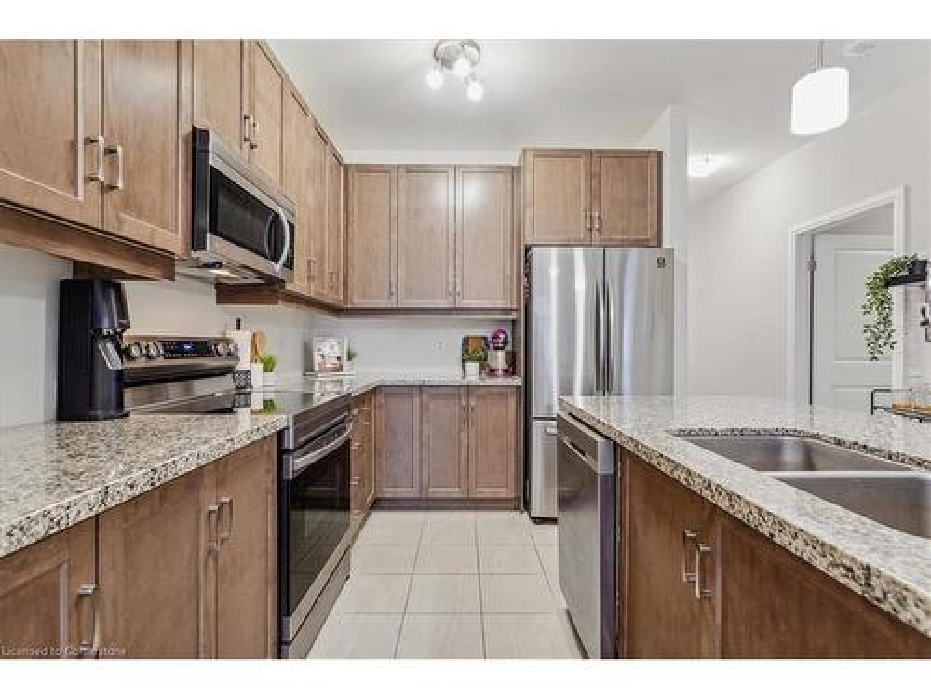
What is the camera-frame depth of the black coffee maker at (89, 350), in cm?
151.6
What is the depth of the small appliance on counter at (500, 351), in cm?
401.6
